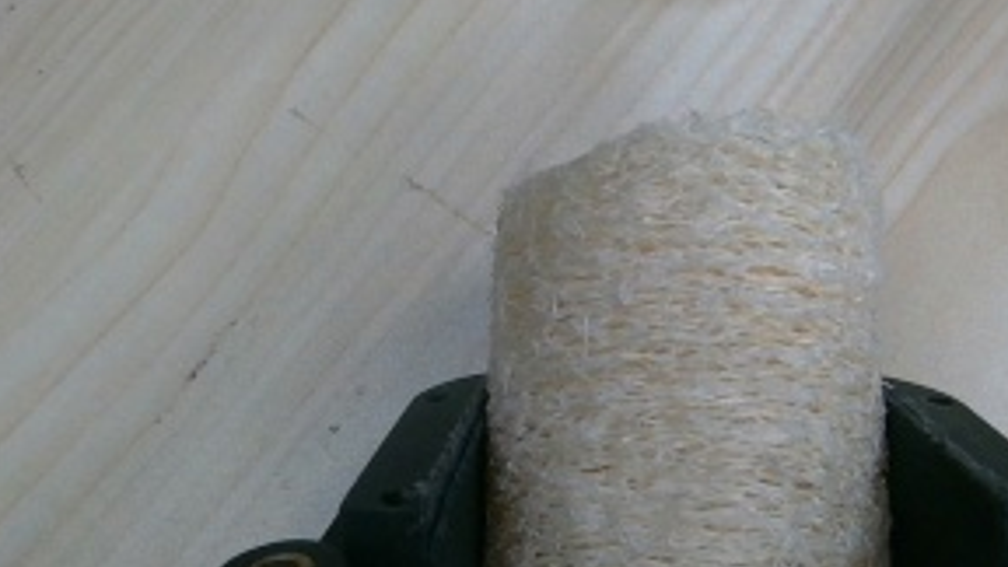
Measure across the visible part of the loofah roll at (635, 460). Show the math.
Actual size ≈ 3.7 cm
Edge pixels: (491, 463), (879, 455)
Size in pixels = sqrt((879 - 491)^2 + (463 - 455)^2) = 388 px
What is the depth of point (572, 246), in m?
0.07
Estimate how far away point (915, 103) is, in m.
0.13
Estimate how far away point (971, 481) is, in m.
0.07
